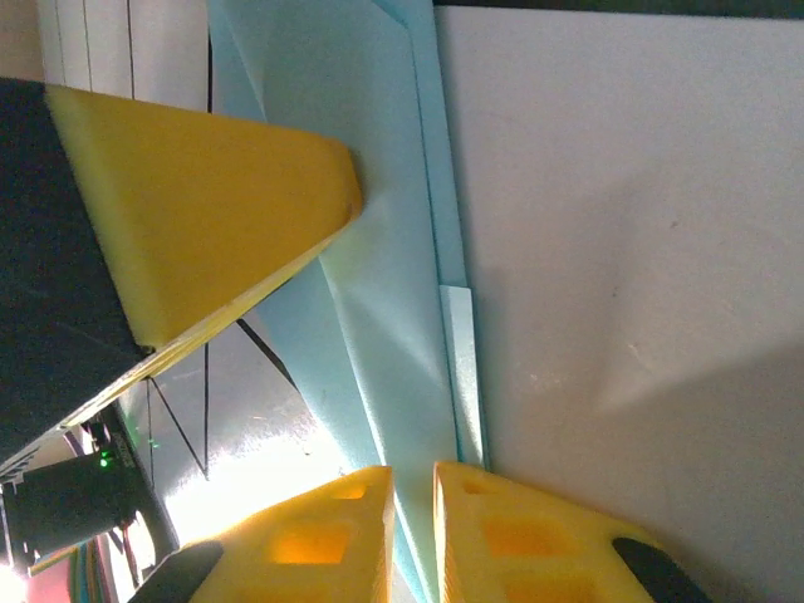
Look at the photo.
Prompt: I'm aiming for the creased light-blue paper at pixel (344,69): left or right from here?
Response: Going by the photo, left.

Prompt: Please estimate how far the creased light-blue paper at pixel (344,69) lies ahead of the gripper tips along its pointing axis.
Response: Still 4.4cm.

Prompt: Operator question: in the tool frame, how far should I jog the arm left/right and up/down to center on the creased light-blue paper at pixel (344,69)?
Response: The gripper should go 1.4cm left and 7.1cm up.

